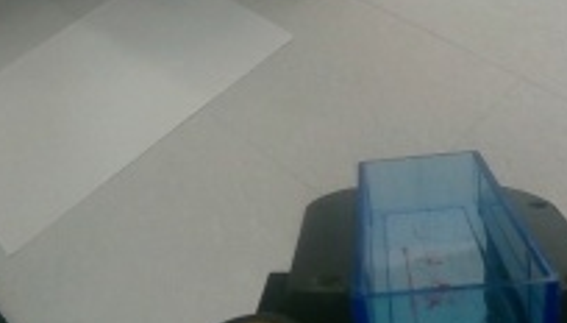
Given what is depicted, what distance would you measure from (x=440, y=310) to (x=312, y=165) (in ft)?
0.534

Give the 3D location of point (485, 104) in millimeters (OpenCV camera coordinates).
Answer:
(80, -23, 232)

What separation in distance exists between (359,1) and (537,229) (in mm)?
222

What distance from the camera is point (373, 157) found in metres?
0.229

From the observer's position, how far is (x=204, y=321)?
0.204 metres

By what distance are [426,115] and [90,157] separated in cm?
14.1

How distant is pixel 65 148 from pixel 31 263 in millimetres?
55

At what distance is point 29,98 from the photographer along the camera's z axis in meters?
0.301

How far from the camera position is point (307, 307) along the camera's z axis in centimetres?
7.6

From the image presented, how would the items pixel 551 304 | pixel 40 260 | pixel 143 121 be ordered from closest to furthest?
pixel 551 304 < pixel 40 260 < pixel 143 121

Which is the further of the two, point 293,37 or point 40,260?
point 293,37

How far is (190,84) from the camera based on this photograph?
28.0 cm

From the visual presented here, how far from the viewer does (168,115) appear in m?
0.272

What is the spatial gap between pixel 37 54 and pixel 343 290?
28.5cm

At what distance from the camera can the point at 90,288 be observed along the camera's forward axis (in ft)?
0.739

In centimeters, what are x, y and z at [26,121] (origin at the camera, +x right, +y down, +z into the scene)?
(-11.3, -1.7, 29.1)

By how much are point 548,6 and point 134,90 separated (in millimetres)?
188

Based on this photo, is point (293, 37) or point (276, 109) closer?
point (276, 109)

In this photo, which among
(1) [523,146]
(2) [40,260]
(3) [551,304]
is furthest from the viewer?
(2) [40,260]

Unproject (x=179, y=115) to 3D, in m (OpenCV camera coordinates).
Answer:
(-0.043, -0.019, 0.270)

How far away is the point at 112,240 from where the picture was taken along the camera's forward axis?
236 mm

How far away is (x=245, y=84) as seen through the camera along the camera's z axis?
0.271 m

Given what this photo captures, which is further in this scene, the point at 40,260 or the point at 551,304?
the point at 40,260
